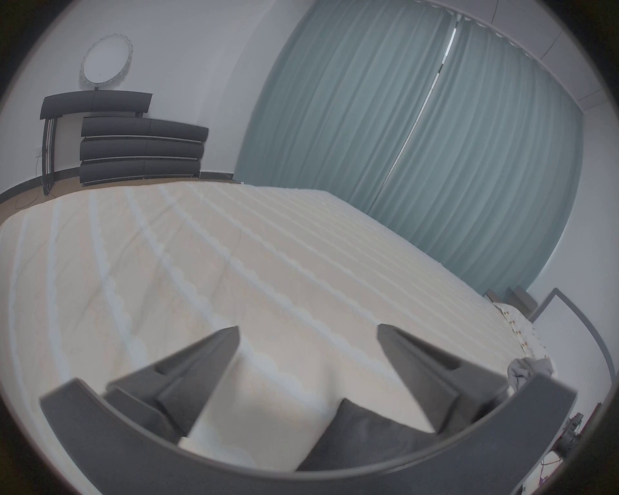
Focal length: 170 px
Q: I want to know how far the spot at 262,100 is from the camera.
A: 4.8 feet.
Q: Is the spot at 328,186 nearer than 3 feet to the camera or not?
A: No.
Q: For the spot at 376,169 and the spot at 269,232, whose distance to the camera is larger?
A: The spot at 376,169.
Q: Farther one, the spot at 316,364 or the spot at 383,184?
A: The spot at 383,184.
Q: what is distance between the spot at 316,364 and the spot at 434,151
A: 5.0 feet.
